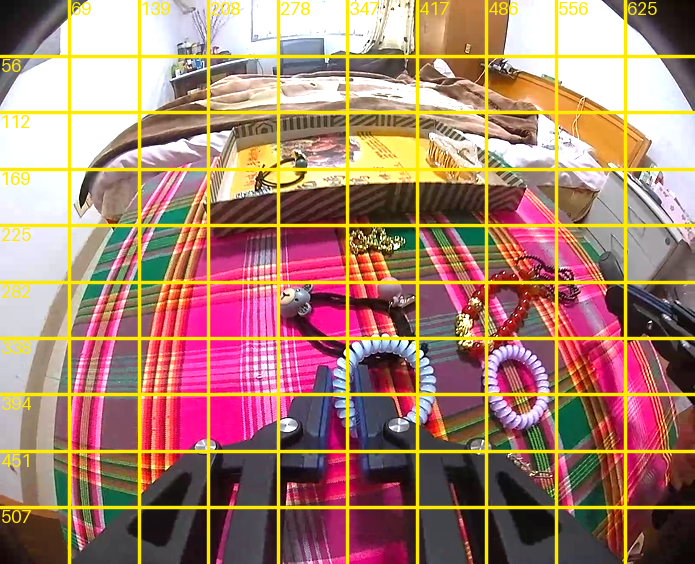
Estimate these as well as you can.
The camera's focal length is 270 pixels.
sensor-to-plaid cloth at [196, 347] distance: 14 centimeters
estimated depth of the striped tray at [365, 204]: 21 centimeters
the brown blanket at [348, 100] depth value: 69 centimeters
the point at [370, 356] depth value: 14 centimeters
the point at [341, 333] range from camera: 16 centimeters
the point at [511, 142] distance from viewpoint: 66 centimeters
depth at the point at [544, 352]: 15 centimeters
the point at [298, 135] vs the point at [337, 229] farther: the point at [298, 135]
